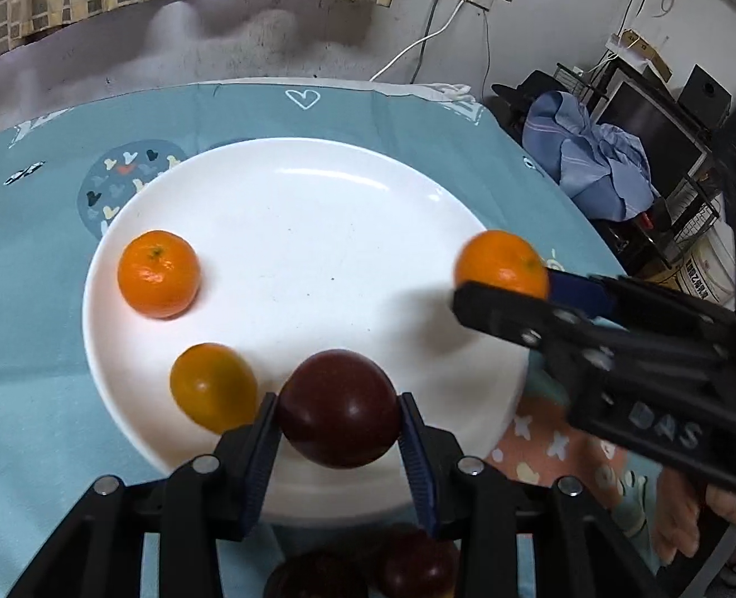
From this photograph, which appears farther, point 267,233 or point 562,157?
point 562,157

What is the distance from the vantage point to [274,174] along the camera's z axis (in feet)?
0.769

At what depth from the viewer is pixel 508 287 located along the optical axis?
12.8cm

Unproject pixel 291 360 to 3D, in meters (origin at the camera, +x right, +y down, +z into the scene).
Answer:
(-0.040, 0.032, 0.173)

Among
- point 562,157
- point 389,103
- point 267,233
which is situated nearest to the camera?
point 267,233

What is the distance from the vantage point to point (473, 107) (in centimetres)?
42.7

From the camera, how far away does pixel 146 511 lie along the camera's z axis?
0.186ft

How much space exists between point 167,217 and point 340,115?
235 millimetres

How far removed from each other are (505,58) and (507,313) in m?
1.228

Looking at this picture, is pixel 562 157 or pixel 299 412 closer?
pixel 299 412

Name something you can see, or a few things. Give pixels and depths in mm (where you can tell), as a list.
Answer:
- white plate (449, 210): 245 mm
- dark red fruit (339, 408): 99 mm
- yellow-orange fruit (213, 384): 121 mm
- blue patterned tablecloth (3, 350)

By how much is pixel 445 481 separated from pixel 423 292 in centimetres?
15.7

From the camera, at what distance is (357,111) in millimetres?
350

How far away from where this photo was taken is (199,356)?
0.124 meters

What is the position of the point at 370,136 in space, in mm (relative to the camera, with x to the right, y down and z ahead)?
(5, -164, 320)

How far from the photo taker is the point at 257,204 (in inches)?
8.82

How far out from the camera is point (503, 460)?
175 mm

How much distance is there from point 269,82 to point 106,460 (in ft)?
1.404
